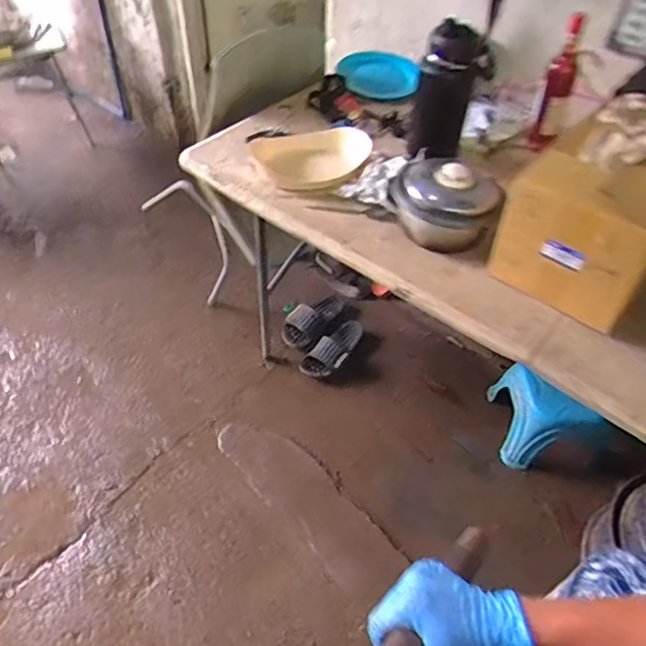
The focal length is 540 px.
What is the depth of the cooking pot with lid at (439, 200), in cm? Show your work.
Edge pixels: (388, 193), (503, 193)
True size ≈ 23.5 cm
Apparent size = 503 − 388 = 115 px
Depth = focal length × true size / apparent size = 540 × 23.5 / 115 = 110.3 cm
